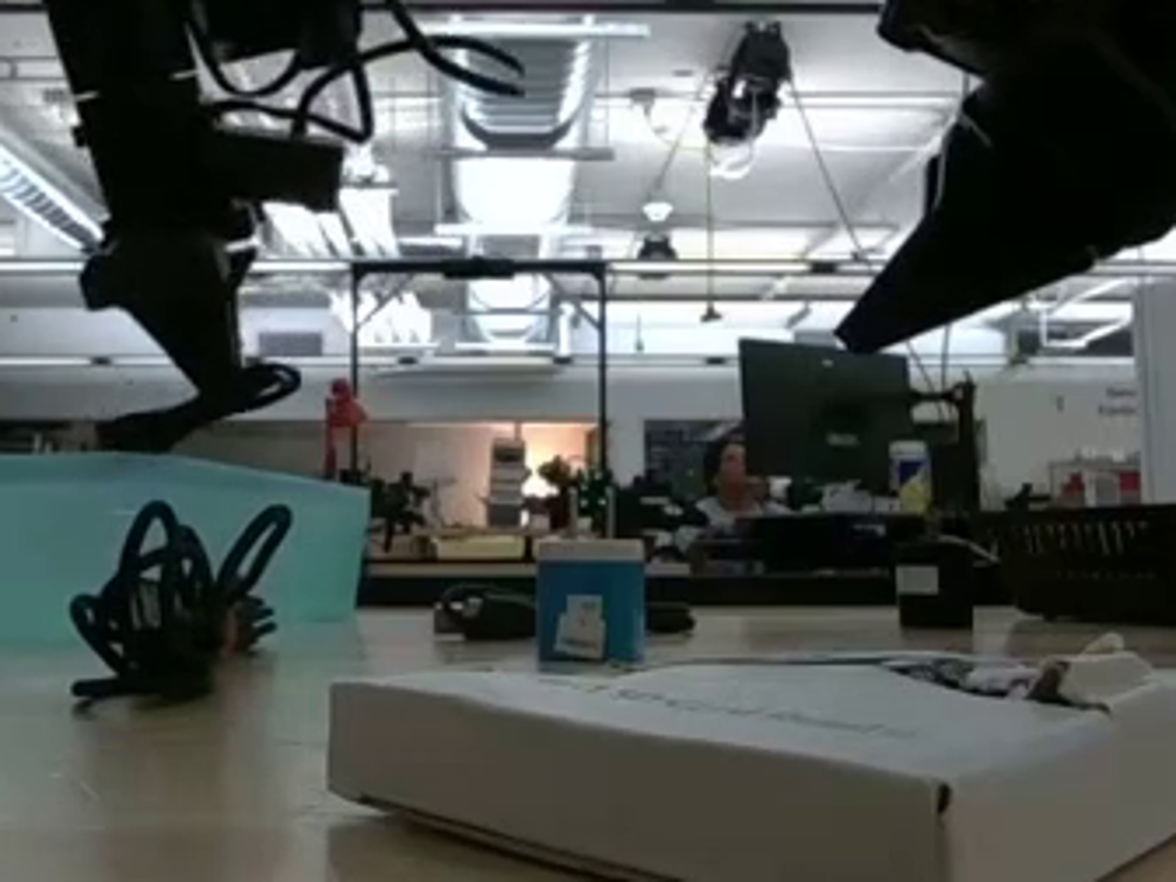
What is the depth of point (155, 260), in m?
0.452
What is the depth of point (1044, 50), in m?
0.291
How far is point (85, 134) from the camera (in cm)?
49.9
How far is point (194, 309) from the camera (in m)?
0.539
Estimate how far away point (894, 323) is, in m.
0.372
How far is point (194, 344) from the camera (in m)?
0.545
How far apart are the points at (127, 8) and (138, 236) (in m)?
0.103
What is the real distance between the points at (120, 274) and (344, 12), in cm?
17.4
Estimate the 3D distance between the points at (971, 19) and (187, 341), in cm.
36.0
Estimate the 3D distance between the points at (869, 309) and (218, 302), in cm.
29.8
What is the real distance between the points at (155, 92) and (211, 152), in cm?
3.3
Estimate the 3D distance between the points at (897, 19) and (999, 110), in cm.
5.0
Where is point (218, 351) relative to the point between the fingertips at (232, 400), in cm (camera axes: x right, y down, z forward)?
-0.2, -2.3, -2.2
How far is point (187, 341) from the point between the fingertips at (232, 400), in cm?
4.2
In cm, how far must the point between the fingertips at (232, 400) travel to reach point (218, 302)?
5.8
